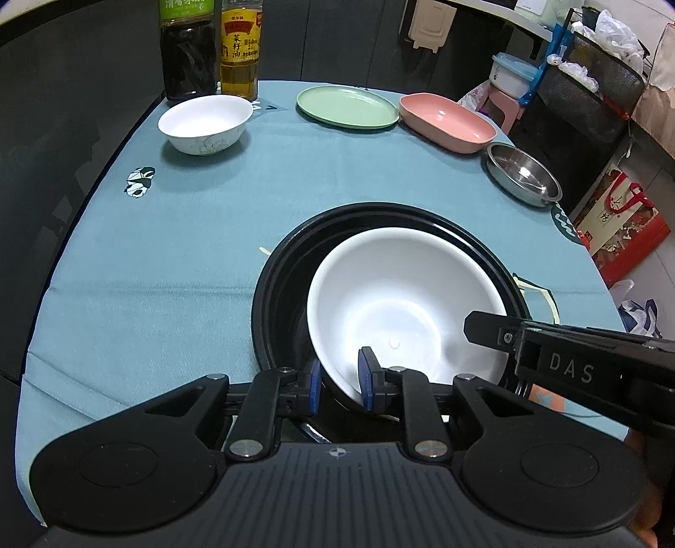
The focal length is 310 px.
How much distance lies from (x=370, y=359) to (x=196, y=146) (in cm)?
25.5

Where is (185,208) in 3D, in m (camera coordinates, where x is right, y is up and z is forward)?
(-0.132, 0.065, 0.248)

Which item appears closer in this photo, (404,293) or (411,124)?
(404,293)

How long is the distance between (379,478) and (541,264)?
309 millimetres

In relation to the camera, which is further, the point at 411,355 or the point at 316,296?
the point at 411,355

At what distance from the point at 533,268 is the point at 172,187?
1.178 ft

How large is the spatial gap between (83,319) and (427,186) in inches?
13.31

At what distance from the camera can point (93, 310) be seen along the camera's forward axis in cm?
18.0

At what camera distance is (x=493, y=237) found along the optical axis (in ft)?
0.936

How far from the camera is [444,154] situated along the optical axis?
0.363m

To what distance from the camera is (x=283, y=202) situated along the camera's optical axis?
0.267 m

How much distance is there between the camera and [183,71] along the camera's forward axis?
311 millimetres

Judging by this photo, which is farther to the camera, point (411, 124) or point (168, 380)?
point (411, 124)

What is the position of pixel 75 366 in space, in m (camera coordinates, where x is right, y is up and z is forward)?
(-0.177, -0.057, 0.154)

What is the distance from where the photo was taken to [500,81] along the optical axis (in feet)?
2.968

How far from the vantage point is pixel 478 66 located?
125.5 centimetres

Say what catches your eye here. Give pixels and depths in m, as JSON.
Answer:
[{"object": "black dish", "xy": [287, 261], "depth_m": 0.168}, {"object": "white bowl", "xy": [405, 295], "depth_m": 0.194}]

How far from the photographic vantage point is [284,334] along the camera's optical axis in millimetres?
168
